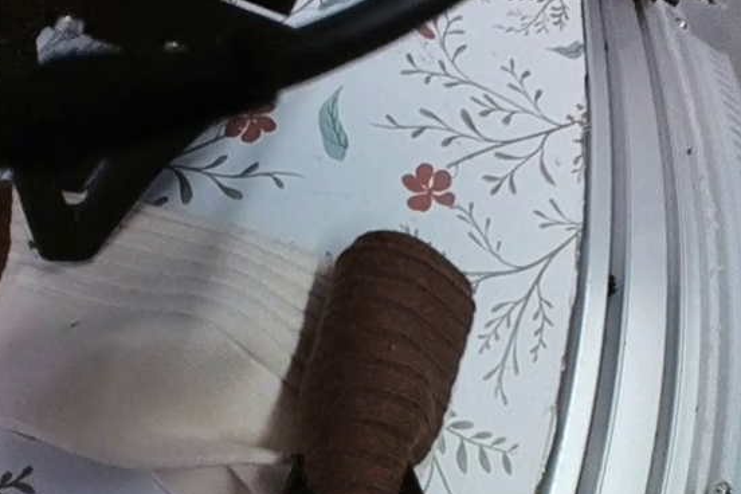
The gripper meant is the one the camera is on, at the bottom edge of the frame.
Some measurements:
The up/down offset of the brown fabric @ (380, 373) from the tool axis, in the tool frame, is 2.7 cm up.
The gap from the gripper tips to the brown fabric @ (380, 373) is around 2.8 cm.
